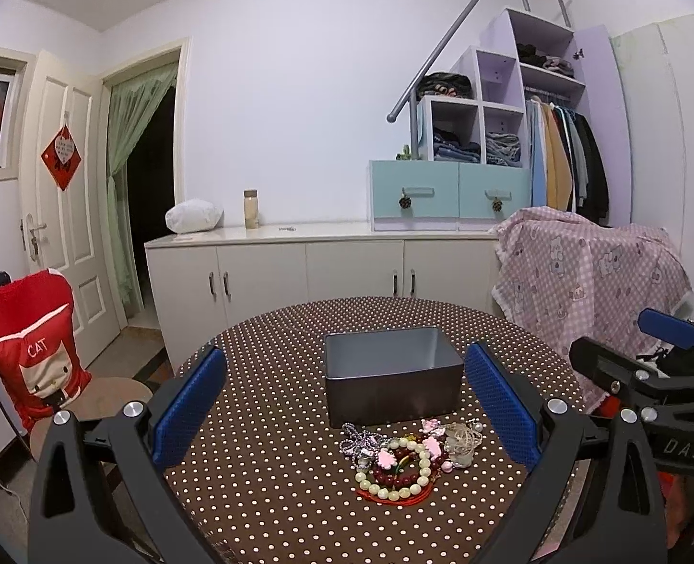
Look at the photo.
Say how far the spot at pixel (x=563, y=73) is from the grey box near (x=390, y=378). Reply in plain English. The distance is about 69.7 inches.
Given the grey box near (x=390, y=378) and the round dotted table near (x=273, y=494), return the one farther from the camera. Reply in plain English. The grey box is further away.
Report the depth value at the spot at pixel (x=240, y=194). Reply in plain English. Estimated at 58.9 inches.
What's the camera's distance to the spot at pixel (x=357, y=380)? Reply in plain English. The spot at pixel (x=357, y=380) sits about 10.4 inches away.
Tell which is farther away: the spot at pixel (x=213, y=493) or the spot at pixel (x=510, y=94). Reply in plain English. The spot at pixel (x=510, y=94).
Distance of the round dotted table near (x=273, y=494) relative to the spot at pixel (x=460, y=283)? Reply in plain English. Straight line: 42.8 inches.
